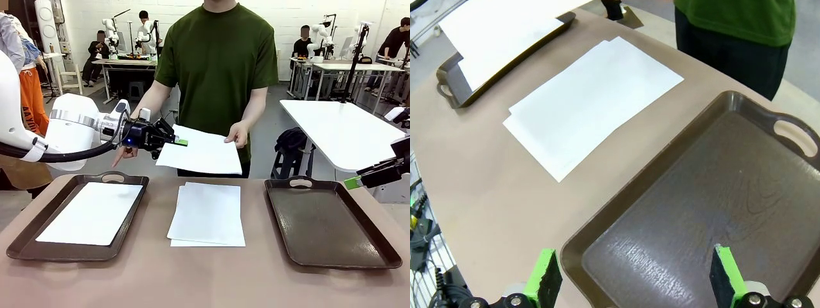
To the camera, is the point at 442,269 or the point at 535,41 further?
the point at 535,41

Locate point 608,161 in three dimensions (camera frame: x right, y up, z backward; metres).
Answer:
(-0.011, -0.013, -0.449)

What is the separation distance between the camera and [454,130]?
587 mm

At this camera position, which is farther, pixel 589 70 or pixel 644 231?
pixel 589 70

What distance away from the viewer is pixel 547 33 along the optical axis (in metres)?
0.64

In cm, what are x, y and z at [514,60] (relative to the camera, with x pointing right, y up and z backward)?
(-24.3, 22.5, -62.1)

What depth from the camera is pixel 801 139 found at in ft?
1.25

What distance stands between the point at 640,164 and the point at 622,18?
6.600 feet

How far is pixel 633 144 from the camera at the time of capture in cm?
45.5

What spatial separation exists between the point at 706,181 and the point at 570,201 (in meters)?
0.21

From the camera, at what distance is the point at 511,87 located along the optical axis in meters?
0.61

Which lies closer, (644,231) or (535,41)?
(644,231)

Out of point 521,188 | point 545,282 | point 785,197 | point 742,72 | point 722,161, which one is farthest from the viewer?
point 742,72

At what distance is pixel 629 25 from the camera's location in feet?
6.78

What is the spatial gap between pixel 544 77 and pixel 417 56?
4042 mm

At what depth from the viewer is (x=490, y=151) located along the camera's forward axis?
523mm

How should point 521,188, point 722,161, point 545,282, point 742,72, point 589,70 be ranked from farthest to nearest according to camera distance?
point 742,72 → point 589,70 → point 521,188 → point 722,161 → point 545,282

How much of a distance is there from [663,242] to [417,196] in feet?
2.43

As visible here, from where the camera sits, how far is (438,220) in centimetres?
47.0

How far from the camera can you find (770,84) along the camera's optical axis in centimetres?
69.8

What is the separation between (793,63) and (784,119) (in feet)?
5.25

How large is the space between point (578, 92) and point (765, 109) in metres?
0.35

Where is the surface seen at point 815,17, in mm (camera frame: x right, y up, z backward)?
(1721, 1243, -1790)
